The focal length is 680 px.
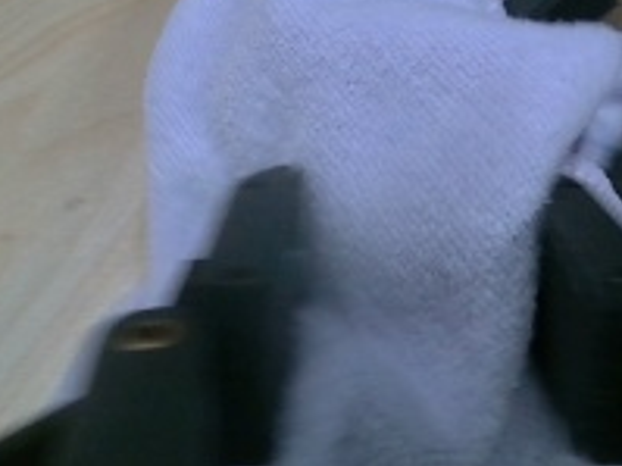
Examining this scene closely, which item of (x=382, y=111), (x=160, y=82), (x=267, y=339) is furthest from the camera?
(x=160, y=82)

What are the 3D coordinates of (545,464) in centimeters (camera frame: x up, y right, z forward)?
(-3.2, 3.2, 9.4)

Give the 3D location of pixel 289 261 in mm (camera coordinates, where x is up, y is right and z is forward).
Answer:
(-3, -3, 86)

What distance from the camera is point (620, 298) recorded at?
0.236 feet

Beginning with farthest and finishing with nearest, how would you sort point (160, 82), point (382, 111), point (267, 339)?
1. point (160, 82)
2. point (382, 111)
3. point (267, 339)

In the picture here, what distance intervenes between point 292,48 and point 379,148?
0.03m

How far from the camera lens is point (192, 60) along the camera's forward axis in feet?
0.47

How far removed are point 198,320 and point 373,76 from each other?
0.176ft

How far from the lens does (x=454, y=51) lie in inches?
4.14

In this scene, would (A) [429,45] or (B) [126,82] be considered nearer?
(A) [429,45]

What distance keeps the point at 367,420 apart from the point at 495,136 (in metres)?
0.04

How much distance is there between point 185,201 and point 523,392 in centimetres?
7.6

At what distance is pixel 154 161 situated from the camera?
0.14 metres

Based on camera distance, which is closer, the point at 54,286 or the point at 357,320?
the point at 357,320

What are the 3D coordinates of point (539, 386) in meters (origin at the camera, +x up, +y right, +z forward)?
(-0.021, 0.031, 0.093)

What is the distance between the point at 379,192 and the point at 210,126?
1.97 inches

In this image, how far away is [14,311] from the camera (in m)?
0.14

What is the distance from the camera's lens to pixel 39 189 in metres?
0.16

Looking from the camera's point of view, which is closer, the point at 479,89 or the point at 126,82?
the point at 479,89

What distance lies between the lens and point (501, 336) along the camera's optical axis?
9.1 cm

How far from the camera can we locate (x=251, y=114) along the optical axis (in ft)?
0.41

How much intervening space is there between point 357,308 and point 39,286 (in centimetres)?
8.1

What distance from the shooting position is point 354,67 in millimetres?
109
